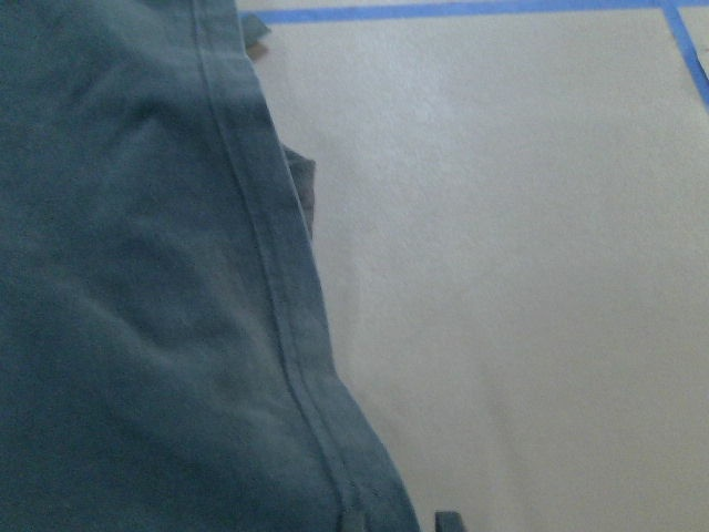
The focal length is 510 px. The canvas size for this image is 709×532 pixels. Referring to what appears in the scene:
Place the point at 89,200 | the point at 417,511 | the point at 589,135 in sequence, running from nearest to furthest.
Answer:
1. the point at 417,511
2. the point at 89,200
3. the point at 589,135

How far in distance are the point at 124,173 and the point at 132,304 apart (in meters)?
0.060

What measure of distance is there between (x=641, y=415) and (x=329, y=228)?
15.8 centimetres

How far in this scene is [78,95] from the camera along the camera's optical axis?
0.238 m

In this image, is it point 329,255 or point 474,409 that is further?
point 329,255

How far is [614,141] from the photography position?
0.269m

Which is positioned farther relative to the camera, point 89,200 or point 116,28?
point 116,28

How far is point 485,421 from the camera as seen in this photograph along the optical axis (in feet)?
0.698

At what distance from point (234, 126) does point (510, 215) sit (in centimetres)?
13.7

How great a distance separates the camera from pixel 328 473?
18.5cm

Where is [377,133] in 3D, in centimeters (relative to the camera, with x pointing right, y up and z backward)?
(1.1, 6.7, -26.3)

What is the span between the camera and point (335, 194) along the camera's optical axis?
249mm

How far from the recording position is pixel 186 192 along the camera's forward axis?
22.5cm

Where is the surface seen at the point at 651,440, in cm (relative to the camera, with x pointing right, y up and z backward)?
(12.3, -7.3, -21.3)

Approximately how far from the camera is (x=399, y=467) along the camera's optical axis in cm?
20.5

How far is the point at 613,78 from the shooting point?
0.934ft

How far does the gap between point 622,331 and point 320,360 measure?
5.34 inches

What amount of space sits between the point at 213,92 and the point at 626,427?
232 millimetres

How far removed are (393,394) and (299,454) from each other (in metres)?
0.048

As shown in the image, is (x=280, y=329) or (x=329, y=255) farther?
(x=329, y=255)

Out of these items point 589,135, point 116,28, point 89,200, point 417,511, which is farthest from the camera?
point 589,135

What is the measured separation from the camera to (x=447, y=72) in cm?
28.1

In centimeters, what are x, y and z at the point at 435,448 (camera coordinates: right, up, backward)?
(3.2, -7.5, -20.8)
